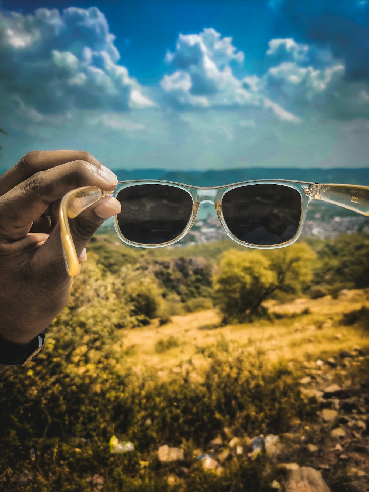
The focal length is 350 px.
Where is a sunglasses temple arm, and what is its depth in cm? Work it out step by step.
Pixel: (72, 211)
Opposite edges: (68, 274), (83, 187)
Apparent size = √((83 - 68)² + (274 - 187)²) = 88 px
Real size ≈ 5.0 cm
Depth = focal length × real size / apparent size = 350 × 5.0 / 88 = 19.9 cm
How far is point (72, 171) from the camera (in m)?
0.237
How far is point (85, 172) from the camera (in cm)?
24.0
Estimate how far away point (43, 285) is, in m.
0.273
